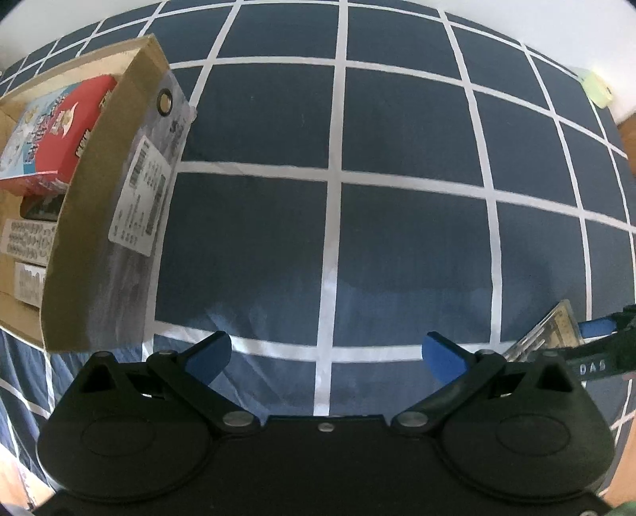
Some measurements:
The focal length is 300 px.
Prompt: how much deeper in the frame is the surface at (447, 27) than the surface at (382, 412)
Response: 70 millimetres

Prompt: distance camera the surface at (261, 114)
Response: 245 millimetres

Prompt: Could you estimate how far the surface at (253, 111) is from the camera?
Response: 245 millimetres

